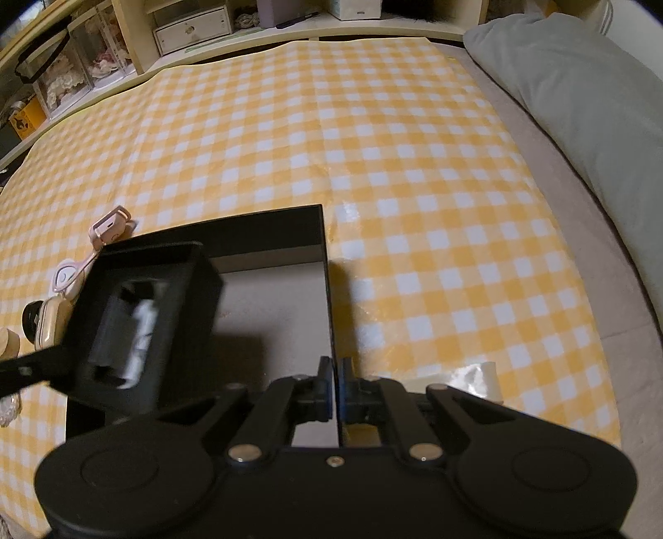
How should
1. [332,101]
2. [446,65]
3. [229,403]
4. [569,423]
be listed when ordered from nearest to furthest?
[229,403]
[569,423]
[332,101]
[446,65]

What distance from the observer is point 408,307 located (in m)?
0.256

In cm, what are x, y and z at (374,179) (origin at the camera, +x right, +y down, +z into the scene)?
(3.9, -11.4, 31.4)

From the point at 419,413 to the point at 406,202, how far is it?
261mm

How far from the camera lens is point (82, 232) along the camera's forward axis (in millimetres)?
307

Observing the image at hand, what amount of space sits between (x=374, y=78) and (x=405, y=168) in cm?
20.7

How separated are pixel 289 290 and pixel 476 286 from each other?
6.53 inches

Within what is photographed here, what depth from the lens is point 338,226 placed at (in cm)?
29.0

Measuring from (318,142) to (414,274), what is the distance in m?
0.196

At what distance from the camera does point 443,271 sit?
26.9cm

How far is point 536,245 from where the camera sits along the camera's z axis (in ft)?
0.910

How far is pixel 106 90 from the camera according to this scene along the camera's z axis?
17.41 inches

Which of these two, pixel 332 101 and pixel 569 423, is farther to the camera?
pixel 332 101

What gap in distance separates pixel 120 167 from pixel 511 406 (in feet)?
1.792

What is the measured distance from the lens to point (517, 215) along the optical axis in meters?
0.293

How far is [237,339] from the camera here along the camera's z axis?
24.5 cm

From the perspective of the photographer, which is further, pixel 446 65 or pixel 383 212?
pixel 446 65

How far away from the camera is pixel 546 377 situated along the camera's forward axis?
22.1cm

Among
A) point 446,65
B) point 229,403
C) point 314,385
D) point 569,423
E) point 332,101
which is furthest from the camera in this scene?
point 446,65

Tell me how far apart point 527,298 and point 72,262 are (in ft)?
1.655

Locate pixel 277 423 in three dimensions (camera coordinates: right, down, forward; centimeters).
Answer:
(-1.4, 3.2, 6.8)

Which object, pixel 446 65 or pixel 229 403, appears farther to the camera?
pixel 446 65

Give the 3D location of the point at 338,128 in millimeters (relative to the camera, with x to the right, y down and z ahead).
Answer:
(1, -196, 350)
